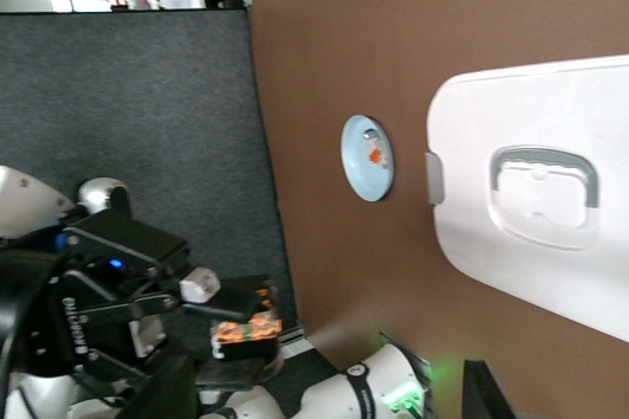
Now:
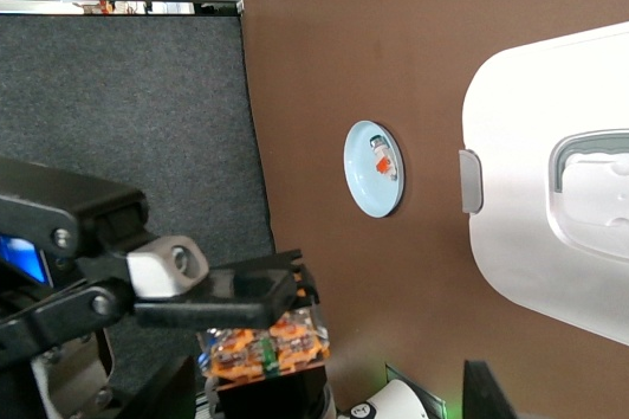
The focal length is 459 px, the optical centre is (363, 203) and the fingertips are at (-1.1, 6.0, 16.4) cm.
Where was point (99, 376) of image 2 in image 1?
[159, 326]
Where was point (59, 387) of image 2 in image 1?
[141, 332]
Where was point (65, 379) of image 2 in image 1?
[144, 328]
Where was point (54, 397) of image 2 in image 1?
[139, 337]
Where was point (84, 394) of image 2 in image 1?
[152, 335]
